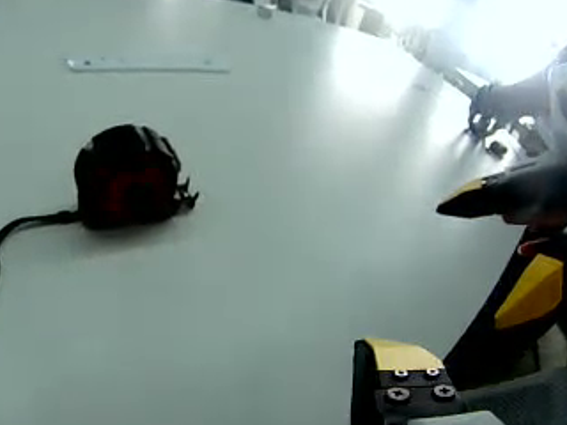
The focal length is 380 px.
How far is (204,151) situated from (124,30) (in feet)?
1.335

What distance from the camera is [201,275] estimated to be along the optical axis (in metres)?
0.312

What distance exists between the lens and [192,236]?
0.338 m

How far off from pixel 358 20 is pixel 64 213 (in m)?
5.106

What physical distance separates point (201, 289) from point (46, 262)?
127 millimetres

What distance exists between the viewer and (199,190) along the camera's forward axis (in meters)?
0.386

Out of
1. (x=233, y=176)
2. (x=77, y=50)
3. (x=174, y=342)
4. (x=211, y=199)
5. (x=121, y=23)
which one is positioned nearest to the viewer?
(x=174, y=342)

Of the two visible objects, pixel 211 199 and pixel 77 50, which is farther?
pixel 77 50

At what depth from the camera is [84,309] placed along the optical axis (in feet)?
0.786

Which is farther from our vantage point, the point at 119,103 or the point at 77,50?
the point at 77,50

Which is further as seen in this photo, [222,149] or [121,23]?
[121,23]

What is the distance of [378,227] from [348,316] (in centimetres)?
16.2

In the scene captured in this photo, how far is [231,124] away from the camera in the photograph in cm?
51.4

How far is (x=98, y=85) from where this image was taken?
453mm

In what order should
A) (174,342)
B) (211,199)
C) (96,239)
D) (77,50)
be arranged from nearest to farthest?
(174,342) < (96,239) < (211,199) < (77,50)

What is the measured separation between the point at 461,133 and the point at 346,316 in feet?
3.037

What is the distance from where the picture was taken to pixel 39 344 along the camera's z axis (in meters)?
0.205

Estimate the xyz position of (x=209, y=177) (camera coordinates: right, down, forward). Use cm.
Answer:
(-8.1, -3.8, 40.8)

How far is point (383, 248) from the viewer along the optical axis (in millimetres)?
453

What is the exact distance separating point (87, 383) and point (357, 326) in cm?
24.0

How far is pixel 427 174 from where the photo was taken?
69.2 centimetres

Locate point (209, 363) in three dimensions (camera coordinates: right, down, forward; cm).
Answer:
(-4.7, 11.2, 25.9)

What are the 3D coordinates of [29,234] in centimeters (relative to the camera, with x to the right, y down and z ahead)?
(-20.3, 2.4, 25.6)
